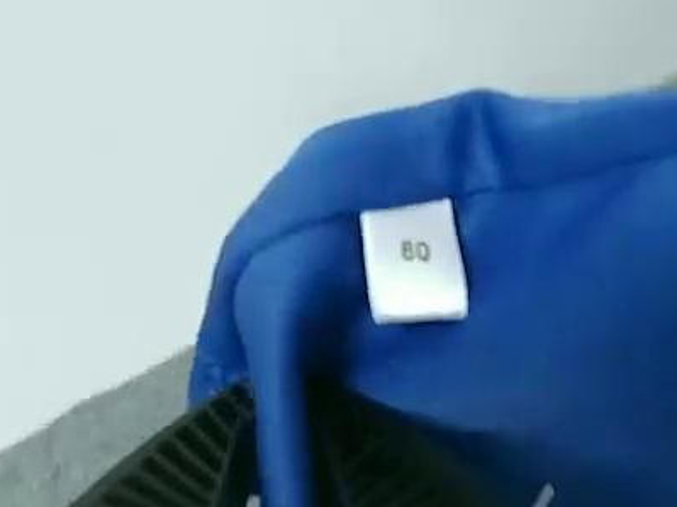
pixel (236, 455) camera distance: 4.5 inches
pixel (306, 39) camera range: 18.1 inches
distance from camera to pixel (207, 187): 19.1 inches
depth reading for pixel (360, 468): 4.2 inches
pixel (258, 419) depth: 4.8 inches
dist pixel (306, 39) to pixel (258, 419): 14.6 inches
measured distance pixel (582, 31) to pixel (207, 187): 10.7 inches
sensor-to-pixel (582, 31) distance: 20.5 inches
